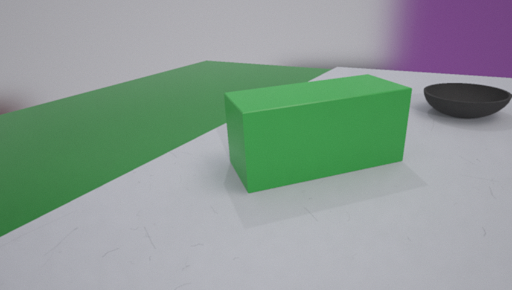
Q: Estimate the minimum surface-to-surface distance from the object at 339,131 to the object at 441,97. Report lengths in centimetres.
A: 10.6
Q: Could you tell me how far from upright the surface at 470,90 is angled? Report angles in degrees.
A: 26
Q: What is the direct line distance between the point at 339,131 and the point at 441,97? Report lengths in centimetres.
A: 25.1
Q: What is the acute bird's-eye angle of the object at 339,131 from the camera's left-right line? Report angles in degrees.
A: 17
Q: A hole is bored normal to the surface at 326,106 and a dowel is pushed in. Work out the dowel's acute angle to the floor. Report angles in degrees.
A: 0
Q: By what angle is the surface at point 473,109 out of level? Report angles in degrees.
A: 62
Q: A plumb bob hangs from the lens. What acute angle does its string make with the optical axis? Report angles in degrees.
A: 66
